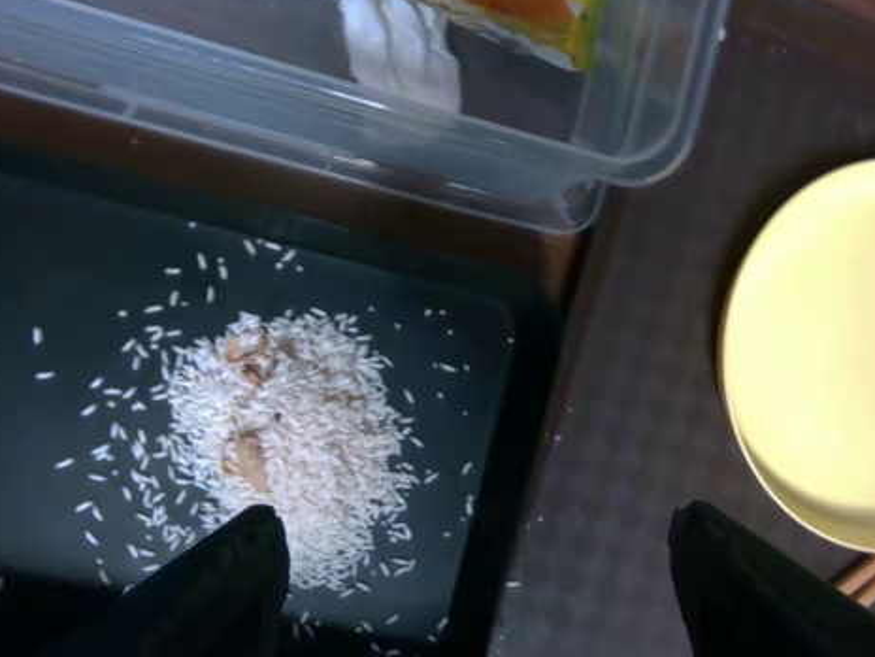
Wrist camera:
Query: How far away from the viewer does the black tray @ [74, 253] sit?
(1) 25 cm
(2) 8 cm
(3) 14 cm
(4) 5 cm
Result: 1
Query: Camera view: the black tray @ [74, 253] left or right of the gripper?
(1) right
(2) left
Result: 2
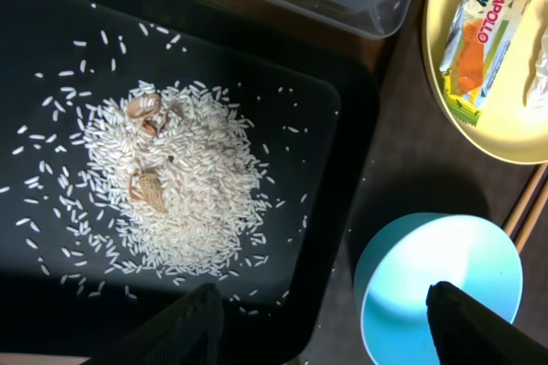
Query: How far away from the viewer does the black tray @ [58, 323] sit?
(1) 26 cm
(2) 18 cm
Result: 2
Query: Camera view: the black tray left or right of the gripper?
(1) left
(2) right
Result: 1
